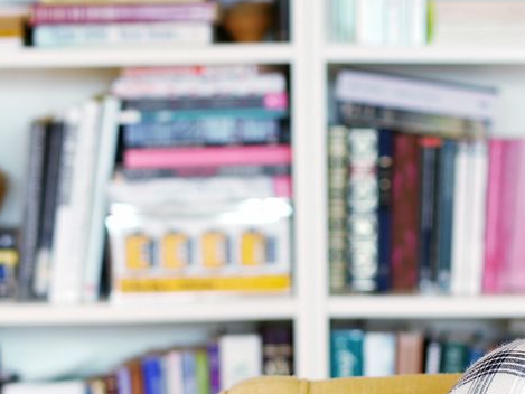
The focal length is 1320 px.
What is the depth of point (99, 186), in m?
1.953
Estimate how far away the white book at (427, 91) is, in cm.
197.9
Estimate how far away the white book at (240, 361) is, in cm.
200.0
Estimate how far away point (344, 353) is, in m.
1.982
